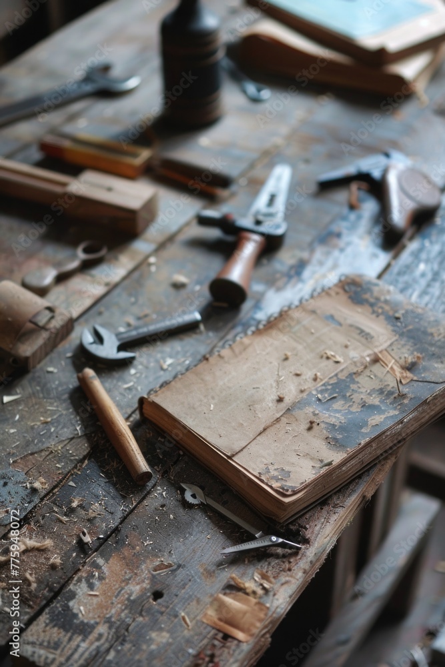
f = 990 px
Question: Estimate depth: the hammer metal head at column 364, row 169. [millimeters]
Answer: Close to 1083 mm.

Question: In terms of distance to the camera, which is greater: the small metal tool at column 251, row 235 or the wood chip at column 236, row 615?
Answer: The small metal tool is further.

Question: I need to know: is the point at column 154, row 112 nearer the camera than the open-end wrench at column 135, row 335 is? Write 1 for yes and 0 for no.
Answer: 0

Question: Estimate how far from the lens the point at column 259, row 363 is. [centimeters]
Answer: I'd say 84.5 cm.

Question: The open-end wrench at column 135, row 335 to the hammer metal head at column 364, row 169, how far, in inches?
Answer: approx 13.7 in

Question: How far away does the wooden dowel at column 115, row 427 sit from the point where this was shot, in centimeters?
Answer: Approximately 81.9 cm.

